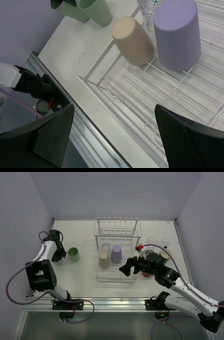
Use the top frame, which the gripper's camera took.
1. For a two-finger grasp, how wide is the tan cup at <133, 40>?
2.6 inches
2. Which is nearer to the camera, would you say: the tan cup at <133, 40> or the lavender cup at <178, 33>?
the lavender cup
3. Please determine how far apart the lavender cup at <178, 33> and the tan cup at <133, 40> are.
3.6 inches
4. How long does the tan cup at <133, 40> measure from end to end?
4.7 inches
